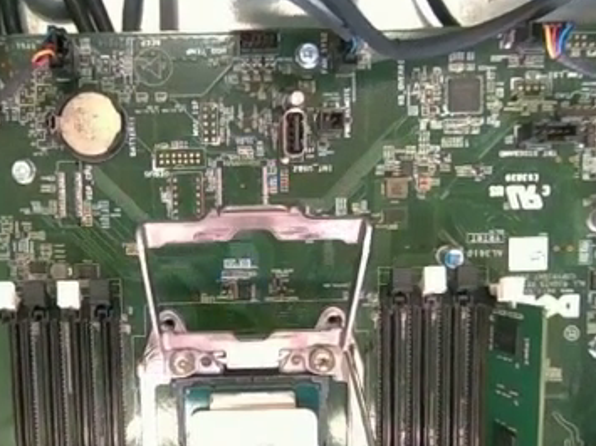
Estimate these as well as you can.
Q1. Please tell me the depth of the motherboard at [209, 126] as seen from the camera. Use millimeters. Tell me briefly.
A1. Measured from the camera, the motherboard at [209, 126] is 223 millimeters away.

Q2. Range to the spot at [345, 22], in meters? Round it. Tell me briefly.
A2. The range from the camera to the spot at [345, 22] is 0.19 meters.

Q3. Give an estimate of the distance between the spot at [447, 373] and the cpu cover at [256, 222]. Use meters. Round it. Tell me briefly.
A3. Straight-line distance, the spot at [447, 373] to the cpu cover at [256, 222]: 0.08 meters.

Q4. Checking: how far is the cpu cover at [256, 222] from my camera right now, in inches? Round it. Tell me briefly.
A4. In camera coordinates, the cpu cover at [256, 222] has a depth of 9 inches.

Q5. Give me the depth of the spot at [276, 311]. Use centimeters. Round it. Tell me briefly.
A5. The spot at [276, 311] sits 22 centimeters from the camera.

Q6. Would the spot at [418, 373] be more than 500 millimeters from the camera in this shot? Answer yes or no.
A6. No

